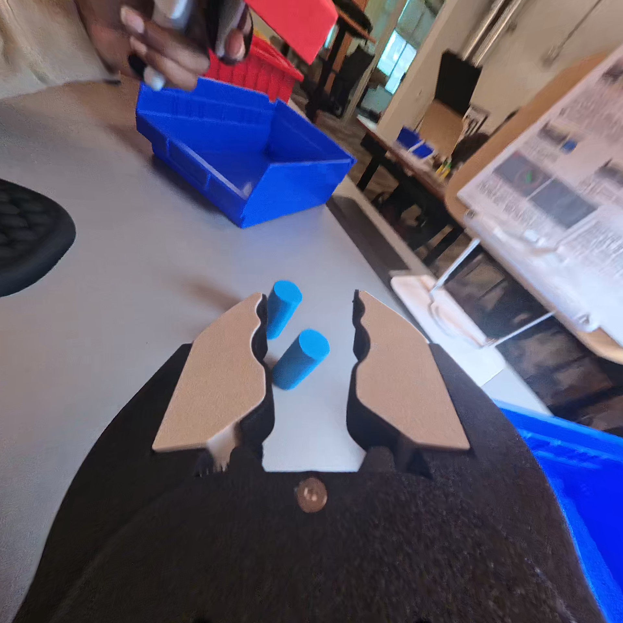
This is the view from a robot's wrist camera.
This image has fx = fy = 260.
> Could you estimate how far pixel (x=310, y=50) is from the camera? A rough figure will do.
It's 7in away.
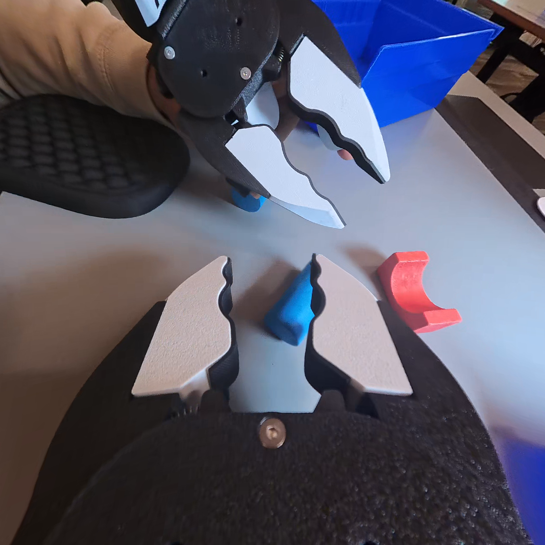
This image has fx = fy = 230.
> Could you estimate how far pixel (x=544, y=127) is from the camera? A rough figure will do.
It's 81in away.
